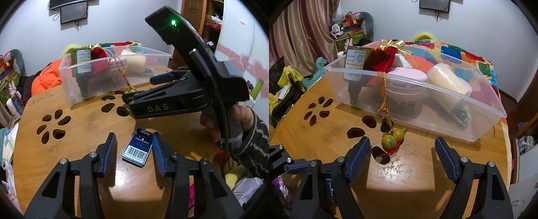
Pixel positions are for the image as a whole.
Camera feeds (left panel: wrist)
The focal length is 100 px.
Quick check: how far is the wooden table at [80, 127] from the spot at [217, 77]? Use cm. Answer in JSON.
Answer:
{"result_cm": 17.6}
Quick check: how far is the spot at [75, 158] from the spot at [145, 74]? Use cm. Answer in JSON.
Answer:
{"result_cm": 21.4}
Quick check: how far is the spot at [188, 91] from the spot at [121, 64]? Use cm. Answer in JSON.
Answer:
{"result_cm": 14.2}
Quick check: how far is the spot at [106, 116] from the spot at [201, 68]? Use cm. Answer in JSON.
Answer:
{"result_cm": 14.4}
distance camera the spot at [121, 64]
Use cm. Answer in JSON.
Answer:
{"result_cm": 18.0}
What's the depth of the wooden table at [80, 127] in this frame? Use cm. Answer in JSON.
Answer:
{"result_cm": 13.9}
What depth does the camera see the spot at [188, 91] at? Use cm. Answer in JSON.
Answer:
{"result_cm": 7.5}
